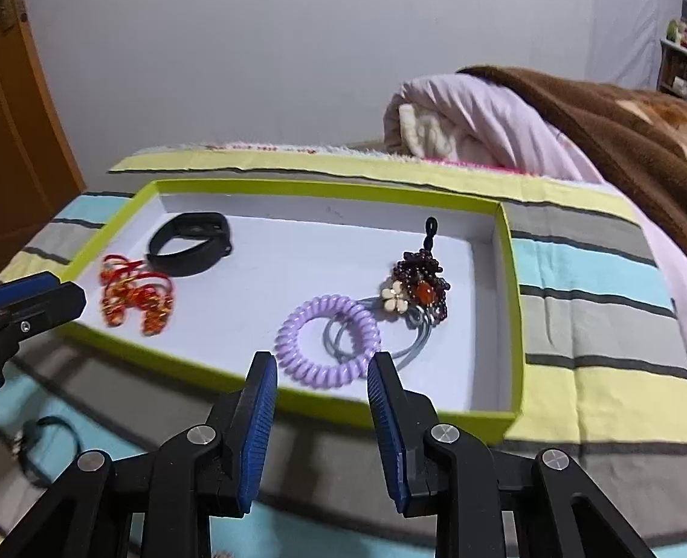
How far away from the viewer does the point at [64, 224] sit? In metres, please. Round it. 0.31 m
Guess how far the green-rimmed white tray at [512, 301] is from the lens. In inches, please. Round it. 7 in
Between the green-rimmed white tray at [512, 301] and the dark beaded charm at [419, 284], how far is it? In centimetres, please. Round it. 5 cm
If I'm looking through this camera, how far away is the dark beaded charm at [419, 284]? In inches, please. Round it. 8 in
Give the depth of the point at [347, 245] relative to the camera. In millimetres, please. 254 mm
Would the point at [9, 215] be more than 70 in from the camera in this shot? no
